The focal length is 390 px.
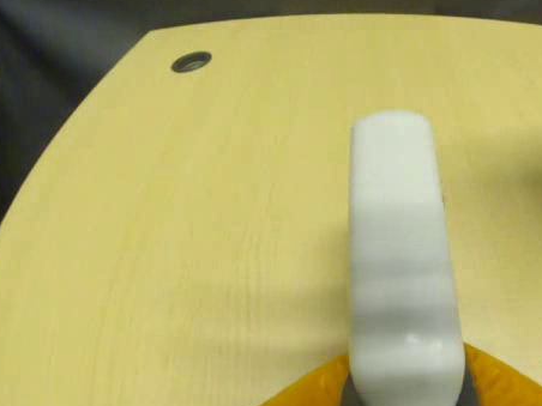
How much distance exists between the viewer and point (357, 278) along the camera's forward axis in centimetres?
11.6

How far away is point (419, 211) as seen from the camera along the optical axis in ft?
0.396

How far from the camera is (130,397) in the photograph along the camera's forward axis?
211 mm

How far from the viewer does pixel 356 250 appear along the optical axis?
0.120m

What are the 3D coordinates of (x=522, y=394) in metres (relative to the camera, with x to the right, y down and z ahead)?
(0.069, 0.070, 0.085)

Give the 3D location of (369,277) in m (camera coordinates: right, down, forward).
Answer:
(0.030, 0.026, 0.114)

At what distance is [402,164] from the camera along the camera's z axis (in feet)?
0.433

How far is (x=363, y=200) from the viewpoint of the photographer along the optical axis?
12.9 centimetres

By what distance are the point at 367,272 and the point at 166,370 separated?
0.175m

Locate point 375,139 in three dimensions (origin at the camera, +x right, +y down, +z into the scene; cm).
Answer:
(4.0, -2.8, 14.1)

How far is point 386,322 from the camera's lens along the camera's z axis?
0.105 meters

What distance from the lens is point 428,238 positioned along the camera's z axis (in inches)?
4.51

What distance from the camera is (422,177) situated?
0.127 metres
